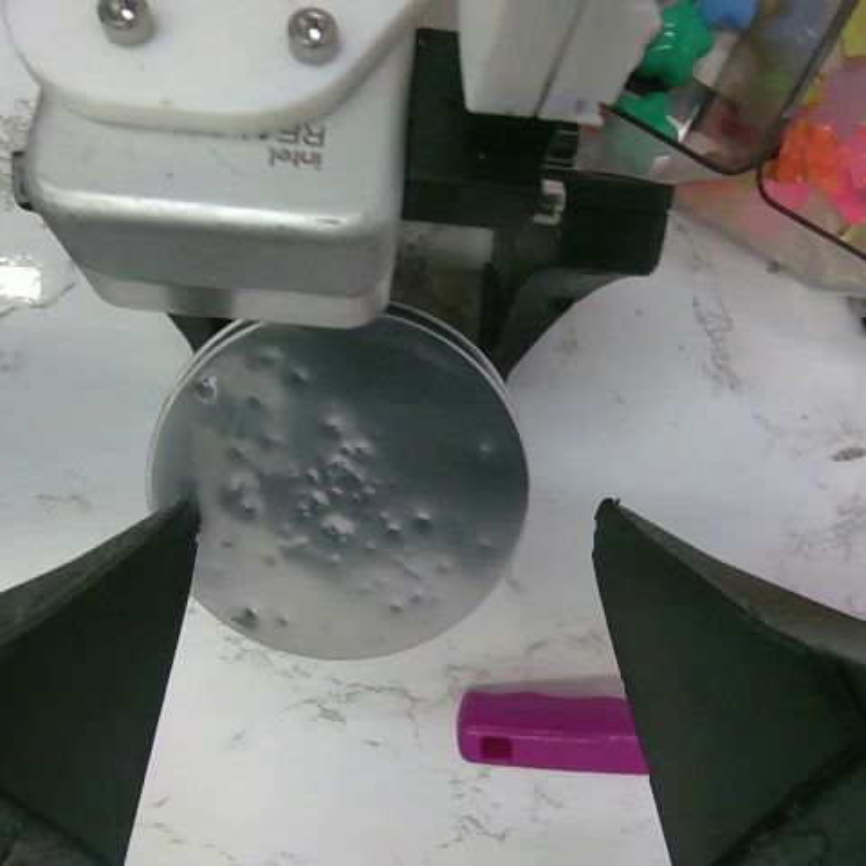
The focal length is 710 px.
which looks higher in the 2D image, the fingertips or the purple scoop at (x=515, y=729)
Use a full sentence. In the 2D image, the fingertips appear higher than the purple scoop at (x=515, y=729).
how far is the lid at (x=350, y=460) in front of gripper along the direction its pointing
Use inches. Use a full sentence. Counting only the direction the gripper points, the lid at (x=350, y=460) is ahead of the jaw tips by 0.5 inches.
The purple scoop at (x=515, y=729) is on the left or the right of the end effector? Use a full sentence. In this image, the purple scoop at (x=515, y=729) sits on the gripper's right.
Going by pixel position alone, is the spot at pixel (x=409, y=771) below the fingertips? Yes.
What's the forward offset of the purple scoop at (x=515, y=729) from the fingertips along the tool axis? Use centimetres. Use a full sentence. The approach-axis offset between the TCP and the purple scoop at (x=515, y=729) is 0.6 centimetres.
